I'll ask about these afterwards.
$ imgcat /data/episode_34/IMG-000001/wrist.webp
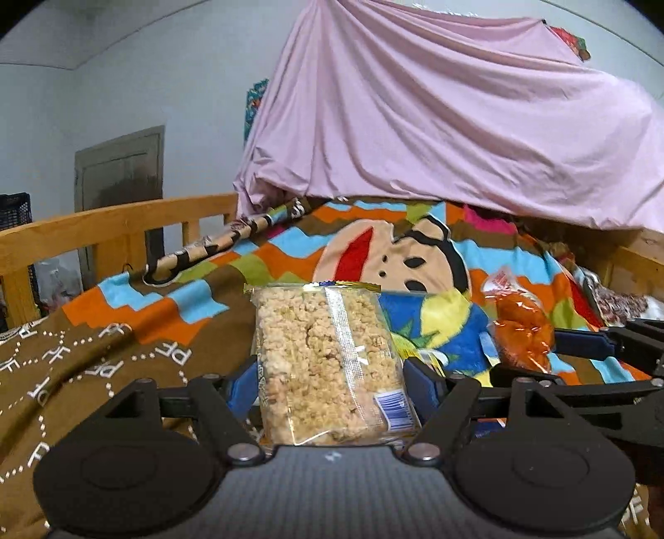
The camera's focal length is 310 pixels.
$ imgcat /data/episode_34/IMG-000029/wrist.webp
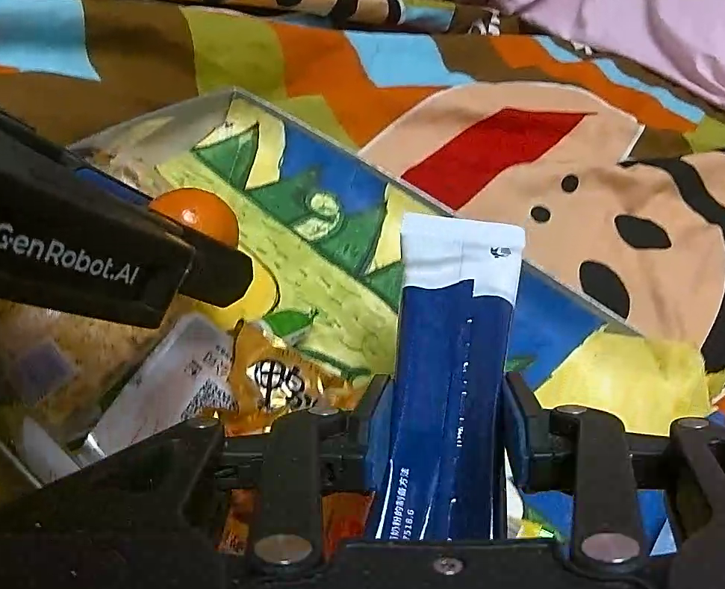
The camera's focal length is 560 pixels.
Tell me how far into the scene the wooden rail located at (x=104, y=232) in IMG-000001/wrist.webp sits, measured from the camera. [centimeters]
40.9 cm

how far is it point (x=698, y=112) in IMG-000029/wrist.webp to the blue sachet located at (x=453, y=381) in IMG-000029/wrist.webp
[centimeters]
49.0 cm

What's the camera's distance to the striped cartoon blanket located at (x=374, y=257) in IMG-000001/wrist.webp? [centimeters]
61.5 cm

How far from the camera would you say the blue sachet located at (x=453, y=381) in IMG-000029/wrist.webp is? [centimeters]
14.2 cm

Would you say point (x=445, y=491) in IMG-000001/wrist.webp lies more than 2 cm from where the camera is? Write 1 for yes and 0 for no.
1

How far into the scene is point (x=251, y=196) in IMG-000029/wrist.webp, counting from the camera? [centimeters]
32.5 cm

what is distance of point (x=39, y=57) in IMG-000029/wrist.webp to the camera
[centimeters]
26.6 cm

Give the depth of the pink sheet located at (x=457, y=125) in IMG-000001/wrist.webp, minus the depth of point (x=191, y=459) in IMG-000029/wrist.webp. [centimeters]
64.9 cm

